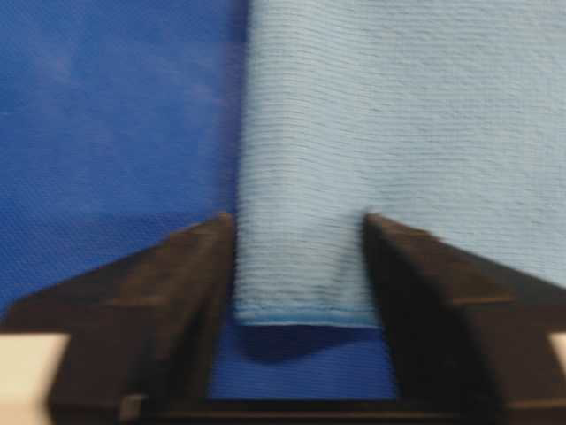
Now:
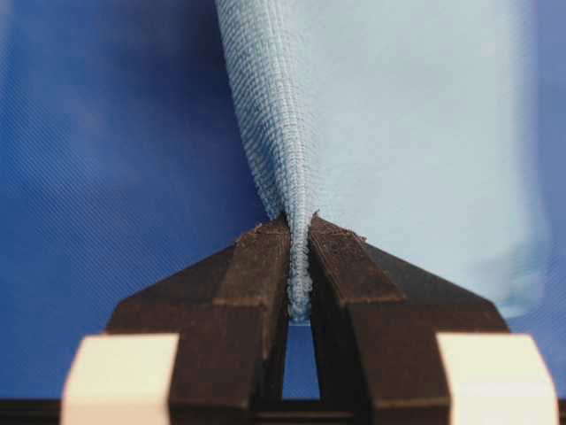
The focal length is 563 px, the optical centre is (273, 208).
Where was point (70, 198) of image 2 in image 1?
[15, 157]
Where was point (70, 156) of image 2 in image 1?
[18, 99]
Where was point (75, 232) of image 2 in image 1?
[20, 205]
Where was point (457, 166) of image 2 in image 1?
out of view
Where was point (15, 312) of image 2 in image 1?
out of view
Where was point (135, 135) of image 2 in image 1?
[109, 72]
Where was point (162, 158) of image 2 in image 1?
[145, 103]
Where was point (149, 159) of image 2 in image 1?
[128, 105]
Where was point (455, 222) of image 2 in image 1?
out of view
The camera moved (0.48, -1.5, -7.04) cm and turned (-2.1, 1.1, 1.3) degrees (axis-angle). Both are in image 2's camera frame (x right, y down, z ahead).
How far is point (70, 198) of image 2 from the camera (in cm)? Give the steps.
Match in image 1: (15, 157)
Lens distortion: small
Without the rotation = (15, 157) rotated by (2.1, -1.1, -1.3) degrees = (-1, 142)
Shift in x = -1 - 70 = -71 px
Pixels from centre = -1 - 273 = -274 px
Depth = (focal length * move right - pixels from centre * move ahead) / shift = (563 * 0.48 - (-274) * (-7.04)) / (-71) = (270.24 - 1928.96) / (-71) = -1658.72 / (-71) = 23.4 cm
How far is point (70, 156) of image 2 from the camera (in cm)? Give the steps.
Match in image 1: (18, 99)
Lens distortion: small
Without the rotation = (18, 99) rotated by (2.1, -1.1, -1.3) degrees = (0, 82)
Shift in y = 82 - 156 = -74 px
Pixels from centre = 82 - 208 = -126 px
Depth = (focal length * move down - pixels from centre * move ahead) / shift = (563 * (-1.5) - (-126) * (-7.04)) / (-74) = (-844.5 - 887.04) / (-74) = -1731.54 / (-74) = 23.4 cm
